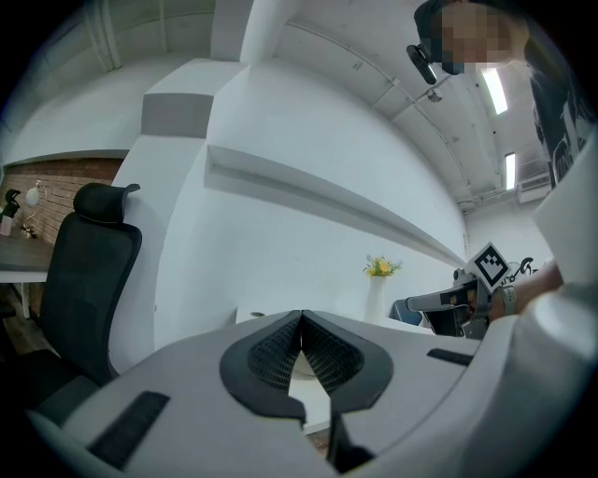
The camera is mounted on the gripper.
Prompt: So how far away from us is pixel [177, 268] in this picture (centimetres)? Round it. Answer in a sentence.
Response: From the look of it, pixel [177, 268] is 50 cm from the camera.

Prompt: distance from pixel [177, 268] to pixel [234, 290] (centimetres)? Round it. Answer in a sentence.
Response: The real-world distance between pixel [177, 268] and pixel [234, 290] is approximately 29 cm.

Prompt: Give me the range from the camera to pixel [234, 290]. Report lengths in centimetres. Round it. Answer in a sentence.
Response: Pixel [234, 290] lies at roughly 64 cm from the camera.

Prompt: Give the depth of pixel [402, 308] relative to the camera. Report lengths in centimetres. Round it. Answer in a sentence.
Response: Pixel [402, 308] appears at a camera distance of 99 cm.

Prompt: How distant is pixel [175, 293] from pixel [345, 354] (centimetres)? Round it. Answer in a sentence.
Response: The 3D distance between pixel [345, 354] and pixel [175, 293] comes to 75 cm.

